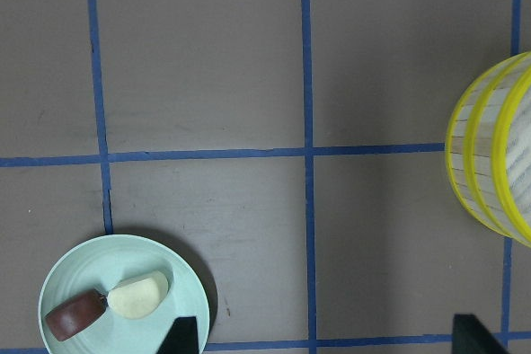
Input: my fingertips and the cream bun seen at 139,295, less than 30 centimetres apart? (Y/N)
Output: N
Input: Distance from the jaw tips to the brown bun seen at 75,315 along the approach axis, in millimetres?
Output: 295 millimetres
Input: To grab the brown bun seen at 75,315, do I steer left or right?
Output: Left
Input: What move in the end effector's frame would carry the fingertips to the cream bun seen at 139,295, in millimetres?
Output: Left by 181 millimetres, then down by 108 millimetres, then forward by 297 millimetres
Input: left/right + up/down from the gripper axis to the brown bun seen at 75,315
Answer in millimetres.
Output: Left by 255 millimetres, then down by 131 millimetres
